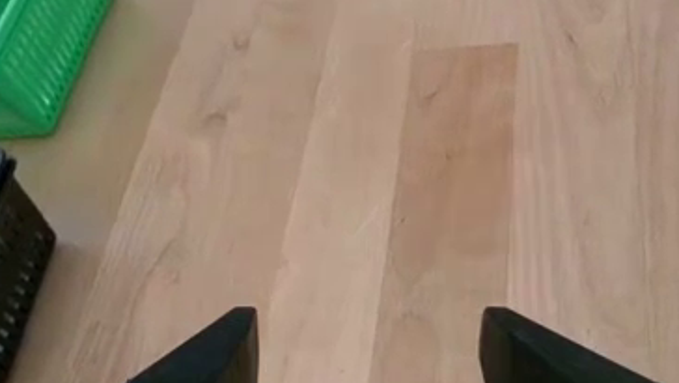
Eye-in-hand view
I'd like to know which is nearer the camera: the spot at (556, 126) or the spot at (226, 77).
The spot at (556, 126).
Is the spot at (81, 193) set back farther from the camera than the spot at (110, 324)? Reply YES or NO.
YES.
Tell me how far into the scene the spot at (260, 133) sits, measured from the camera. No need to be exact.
0.30 m.
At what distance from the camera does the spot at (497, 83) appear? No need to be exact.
0.28 m.
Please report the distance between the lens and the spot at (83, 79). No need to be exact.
0.37 m.
